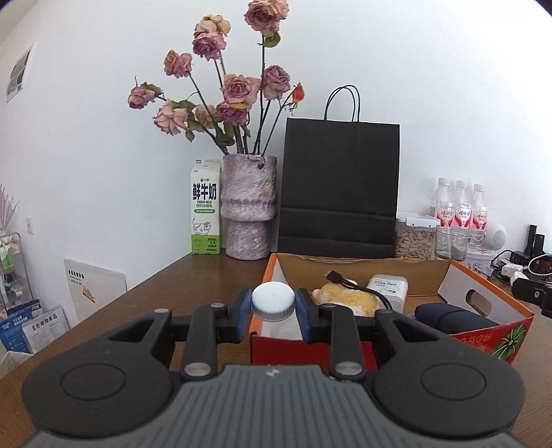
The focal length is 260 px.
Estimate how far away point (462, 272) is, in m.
0.348
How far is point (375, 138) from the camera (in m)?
0.493
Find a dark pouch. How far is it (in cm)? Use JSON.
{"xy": [449, 319], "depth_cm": 25.0}
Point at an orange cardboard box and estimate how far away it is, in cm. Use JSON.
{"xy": [483, 331], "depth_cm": 17.3}
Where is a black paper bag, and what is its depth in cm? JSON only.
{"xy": [340, 186], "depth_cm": 52.8}
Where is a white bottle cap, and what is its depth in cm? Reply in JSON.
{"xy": [273, 305], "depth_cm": 12.9}
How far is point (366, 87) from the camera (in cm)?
56.9
